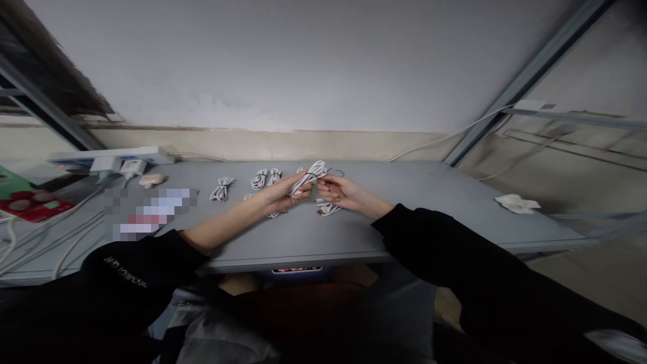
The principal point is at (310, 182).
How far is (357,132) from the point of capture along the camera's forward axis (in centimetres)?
49.9

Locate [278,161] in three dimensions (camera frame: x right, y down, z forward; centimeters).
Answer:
(-11.0, -9.4, 54.7)

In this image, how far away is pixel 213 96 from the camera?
1.300ft

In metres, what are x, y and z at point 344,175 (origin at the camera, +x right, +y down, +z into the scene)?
(0.102, -0.030, 0.477)

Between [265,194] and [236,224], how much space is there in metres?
0.07

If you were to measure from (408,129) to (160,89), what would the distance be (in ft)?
2.22

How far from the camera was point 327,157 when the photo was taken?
0.54m

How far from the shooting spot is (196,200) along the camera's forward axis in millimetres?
353

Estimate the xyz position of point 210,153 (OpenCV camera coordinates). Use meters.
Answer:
(-0.313, -0.122, 0.499)

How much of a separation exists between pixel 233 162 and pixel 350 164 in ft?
1.28

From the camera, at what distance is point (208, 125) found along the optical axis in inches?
17.51

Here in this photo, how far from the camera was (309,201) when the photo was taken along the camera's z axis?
1.172ft

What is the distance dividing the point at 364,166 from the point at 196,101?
526 mm

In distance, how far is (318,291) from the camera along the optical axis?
0.55m

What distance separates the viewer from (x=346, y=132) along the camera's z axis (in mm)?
496

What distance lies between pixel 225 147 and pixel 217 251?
0.40 meters

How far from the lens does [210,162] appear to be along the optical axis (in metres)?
0.51
